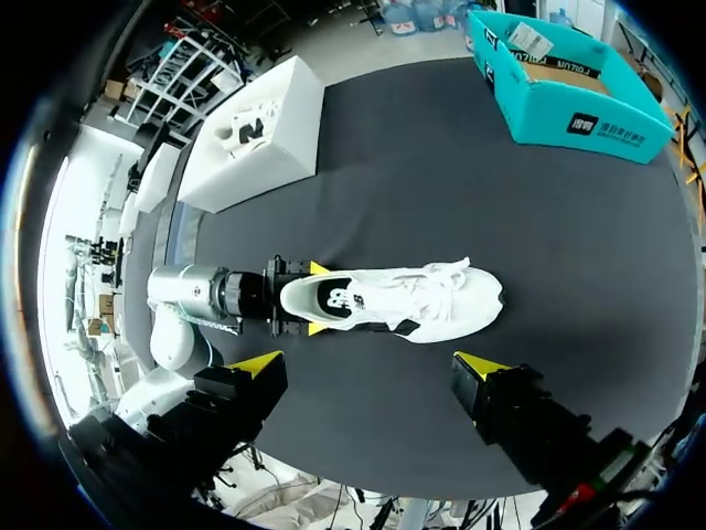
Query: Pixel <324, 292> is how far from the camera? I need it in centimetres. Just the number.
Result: 35.8
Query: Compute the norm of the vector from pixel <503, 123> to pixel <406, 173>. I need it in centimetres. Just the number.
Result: 22.5
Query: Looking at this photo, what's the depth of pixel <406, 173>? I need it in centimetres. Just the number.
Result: 37.2
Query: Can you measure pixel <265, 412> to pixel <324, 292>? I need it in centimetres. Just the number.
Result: 28.3
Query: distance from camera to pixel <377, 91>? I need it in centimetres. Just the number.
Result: 41.5
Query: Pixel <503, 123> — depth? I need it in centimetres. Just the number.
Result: 31.5
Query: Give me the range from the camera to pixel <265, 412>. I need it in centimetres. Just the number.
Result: 7.7
